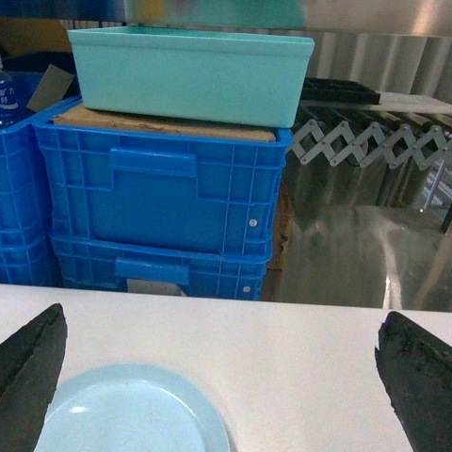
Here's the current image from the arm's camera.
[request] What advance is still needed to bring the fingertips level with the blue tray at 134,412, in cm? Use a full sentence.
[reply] Along the tool axis, the blue tray at 134,412 sits beyond the tool tip by 14.5cm.
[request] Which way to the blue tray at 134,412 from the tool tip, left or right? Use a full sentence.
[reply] In the photo, the blue tray at 134,412 is found to the left of the gripper.
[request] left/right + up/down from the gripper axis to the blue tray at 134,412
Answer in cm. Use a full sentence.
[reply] To center the blue tray at 134,412 on the tool axis, the gripper moves 6.2cm to the left and 25.3cm down.
